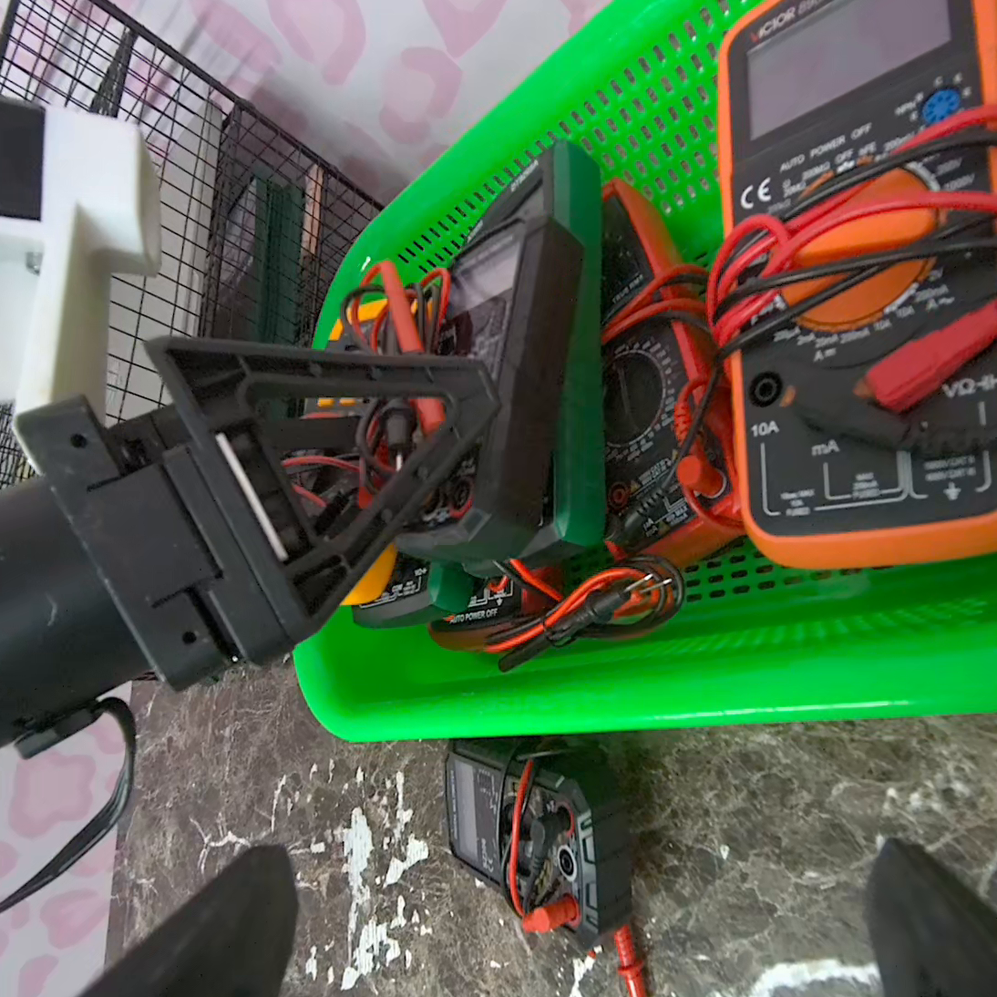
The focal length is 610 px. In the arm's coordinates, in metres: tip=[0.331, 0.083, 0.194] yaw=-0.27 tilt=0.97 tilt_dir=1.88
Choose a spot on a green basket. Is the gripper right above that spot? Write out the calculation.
Green basket: pixel (753, 709)
Spot straight below the gripper: (881, 798)
Offset right in the picture ≈ -0.006 m
Offset up in the picture ≈ 0.028 m
Picture right, in the arm's axes = (cos(yaw), sin(yaw)) = (cos(-0.27), sin(-0.27)) = (0.964, -0.267)
Picture up, in the arm's axes = (-sin(yaw), cos(yaw)) = (0.267, 0.964)
Move = offset right × picture right + offset up × picture up = -0.006 × (0.964, -0.267) + 0.028 × (0.267, 0.964) = (0.002, 0.029) m
Goal = tip + move = (0.331, 0.083) + (0.002, 0.029) = (0.333, 0.112) m
Distance to move = √(0.002² + 0.029²) = 0.029 m
Lined up (within 0.02 m)? 0.029 ≥ 0.02, so no
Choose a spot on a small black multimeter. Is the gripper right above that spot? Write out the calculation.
Small black multimeter: pixel (544, 839)
Spot straight below the gripper: (881, 798)
Offset right in the picture ≈ -0.112 m
Offset up in the picture ≈ -0.016 m
Picture right, in the arm's axes = (cos(yaw), sin(yaw)) = (cos(-0.27), sin(-0.27)) = (0.964, -0.267)
Picture up, in the arm's axes = (-sin(yaw), cos(yaw)) = (0.267, 0.964)
Move = offset right × picture right + offset up × picture up = -0.112 × (0.964, -0.267) + (-0.016) × (0.267, 0.964) = (-0.112, 0.014) m
Goal = tip + move = (0.331, 0.083) + (-0.112, 0.014) = (0.219, 0.097) m
Distance to move = √((-0.112)² + 0.014²) = 0.113 m
Lined up (within 0.02 m)? 0.113 ≥ 0.02, so no
